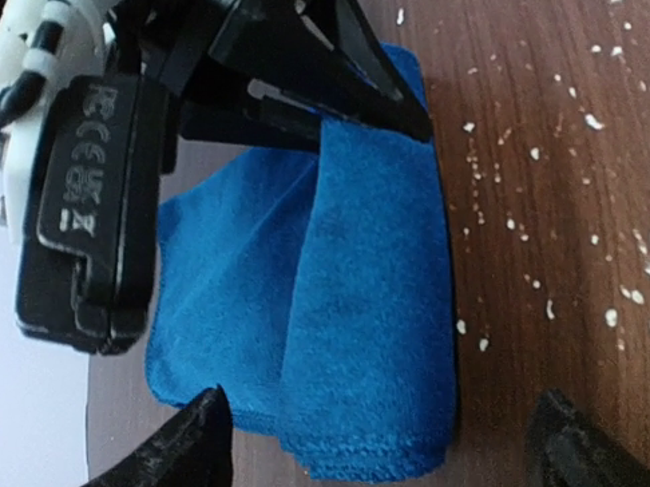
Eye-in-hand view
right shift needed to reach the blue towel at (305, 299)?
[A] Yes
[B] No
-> B
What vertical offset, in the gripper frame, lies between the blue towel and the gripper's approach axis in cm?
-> Up: 0.8 cm
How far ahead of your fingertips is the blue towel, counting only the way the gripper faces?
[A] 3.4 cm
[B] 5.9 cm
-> A
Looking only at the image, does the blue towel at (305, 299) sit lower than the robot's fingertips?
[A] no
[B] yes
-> A
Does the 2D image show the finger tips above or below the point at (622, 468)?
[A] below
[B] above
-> B
